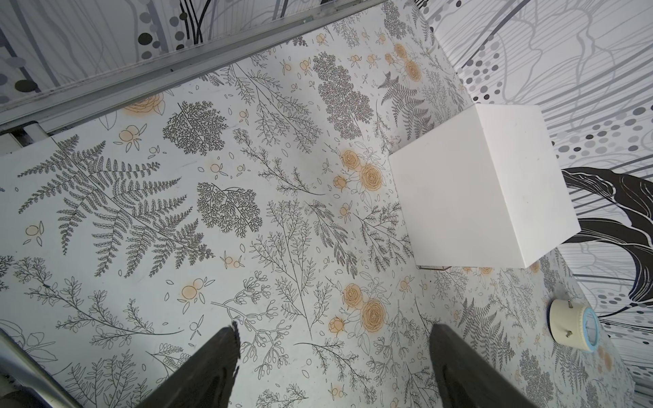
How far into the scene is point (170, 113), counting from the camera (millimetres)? Estimated at 246 mm.
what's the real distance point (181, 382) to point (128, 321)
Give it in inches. It comes to 8 in.
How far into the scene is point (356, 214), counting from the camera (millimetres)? The depth is 324 mm.
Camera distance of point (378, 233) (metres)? About 0.33 m from the camera.
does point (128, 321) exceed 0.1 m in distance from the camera yes
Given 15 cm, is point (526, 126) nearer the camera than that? no
